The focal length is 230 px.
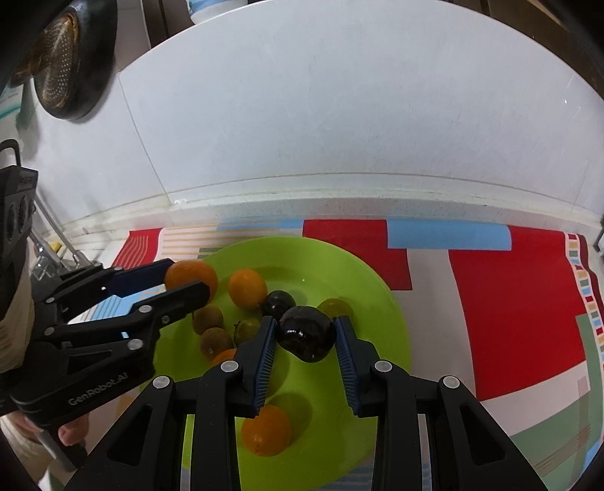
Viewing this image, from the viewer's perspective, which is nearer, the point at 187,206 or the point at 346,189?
the point at 346,189

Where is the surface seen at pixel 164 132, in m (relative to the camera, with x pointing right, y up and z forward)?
(-0.158, 0.142, 0.195)

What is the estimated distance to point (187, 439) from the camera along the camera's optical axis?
0.110 meters

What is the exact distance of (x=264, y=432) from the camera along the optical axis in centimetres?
10.1

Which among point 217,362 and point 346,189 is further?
point 346,189

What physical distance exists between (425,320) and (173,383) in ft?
0.582

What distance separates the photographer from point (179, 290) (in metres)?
0.119

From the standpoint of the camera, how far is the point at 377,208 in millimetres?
223

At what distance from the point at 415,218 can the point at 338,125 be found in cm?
12.0

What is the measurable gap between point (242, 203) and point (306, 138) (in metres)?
0.100

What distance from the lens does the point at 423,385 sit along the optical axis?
0.066 metres

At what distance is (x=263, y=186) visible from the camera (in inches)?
9.41

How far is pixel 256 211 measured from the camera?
0.817ft

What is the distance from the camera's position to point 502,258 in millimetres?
182

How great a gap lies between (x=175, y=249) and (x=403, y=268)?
0.869ft

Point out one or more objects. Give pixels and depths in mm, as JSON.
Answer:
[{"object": "smooth green plate", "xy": [374, 325], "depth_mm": 157}]

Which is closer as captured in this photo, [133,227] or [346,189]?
[346,189]

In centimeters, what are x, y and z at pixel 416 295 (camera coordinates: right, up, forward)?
(9.6, -3.1, 18.4)
